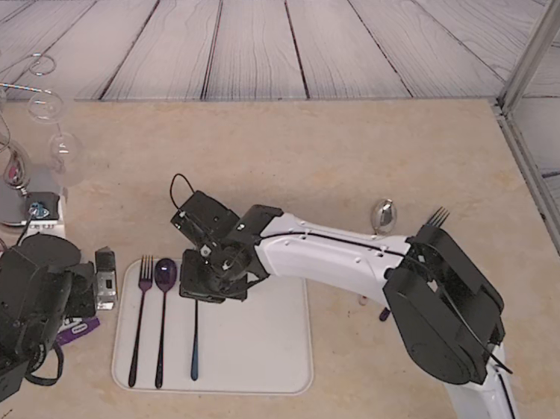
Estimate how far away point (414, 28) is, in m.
1.134
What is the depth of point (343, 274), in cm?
58.3
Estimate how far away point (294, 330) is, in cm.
89.4
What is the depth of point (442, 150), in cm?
115.4
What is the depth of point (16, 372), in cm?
48.7
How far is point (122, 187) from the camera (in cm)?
109.7
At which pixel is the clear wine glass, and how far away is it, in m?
(69, 161), 0.957 m
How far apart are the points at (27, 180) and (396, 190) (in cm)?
69.2
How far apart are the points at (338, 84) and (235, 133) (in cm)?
25.9
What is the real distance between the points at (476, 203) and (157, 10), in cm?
71.2
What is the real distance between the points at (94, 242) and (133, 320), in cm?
17.4
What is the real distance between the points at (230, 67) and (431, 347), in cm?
78.3
